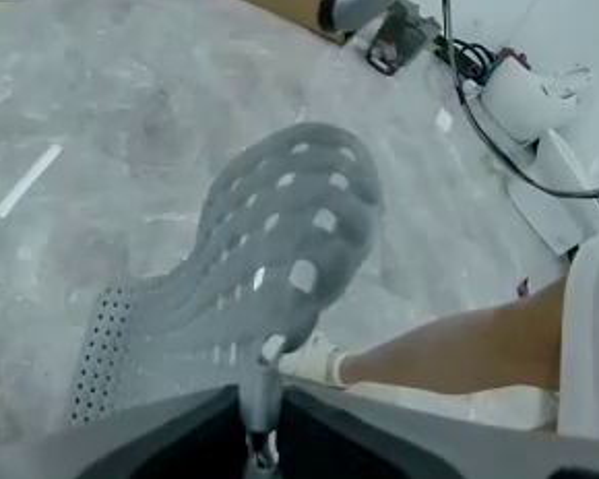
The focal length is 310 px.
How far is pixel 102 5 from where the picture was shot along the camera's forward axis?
1002 mm

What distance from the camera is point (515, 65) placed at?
6.891ft

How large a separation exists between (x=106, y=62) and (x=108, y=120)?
29.9cm

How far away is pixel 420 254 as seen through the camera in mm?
1086

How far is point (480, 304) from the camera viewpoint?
1131 mm

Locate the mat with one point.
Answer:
(275, 242)

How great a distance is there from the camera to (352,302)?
870 millimetres

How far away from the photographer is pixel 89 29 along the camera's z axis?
909 millimetres

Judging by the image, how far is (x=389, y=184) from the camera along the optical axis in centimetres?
119.1

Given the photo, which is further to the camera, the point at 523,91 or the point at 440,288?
the point at 523,91

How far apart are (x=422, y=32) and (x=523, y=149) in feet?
4.758

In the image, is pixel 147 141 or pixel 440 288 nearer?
pixel 147 141

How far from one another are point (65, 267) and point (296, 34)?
1.557 metres

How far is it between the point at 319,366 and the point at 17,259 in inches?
28.23

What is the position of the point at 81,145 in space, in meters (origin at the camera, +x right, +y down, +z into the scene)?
(-0.589, -0.262, 0.709)

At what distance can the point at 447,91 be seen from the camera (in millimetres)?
2024

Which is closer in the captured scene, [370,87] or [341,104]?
[341,104]

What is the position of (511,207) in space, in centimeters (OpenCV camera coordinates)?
(121.6, -18.1, 164.4)
